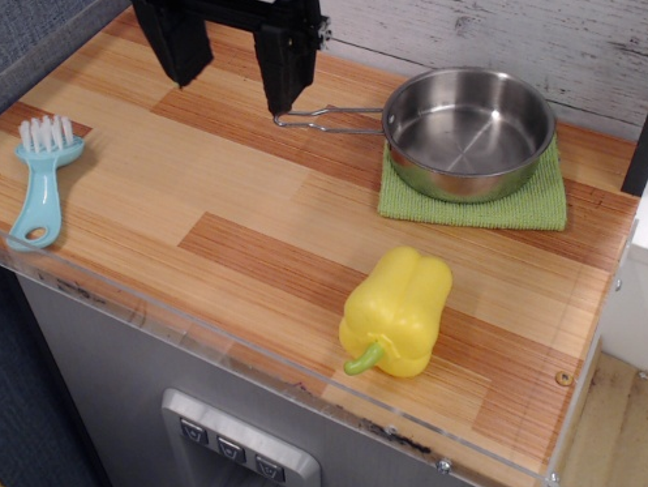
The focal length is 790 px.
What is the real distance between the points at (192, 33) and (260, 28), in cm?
6.3
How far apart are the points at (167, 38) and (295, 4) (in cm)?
7.1
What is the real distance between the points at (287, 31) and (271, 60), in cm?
1.6
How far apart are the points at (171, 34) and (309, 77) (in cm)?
6.5
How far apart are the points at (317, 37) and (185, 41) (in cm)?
8.0
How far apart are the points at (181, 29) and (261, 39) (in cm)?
6.0
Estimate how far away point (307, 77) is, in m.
0.359
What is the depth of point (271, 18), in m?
0.317
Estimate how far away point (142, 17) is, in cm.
35.0
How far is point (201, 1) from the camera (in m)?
0.338
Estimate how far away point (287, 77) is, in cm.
33.1
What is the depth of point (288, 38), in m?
0.317
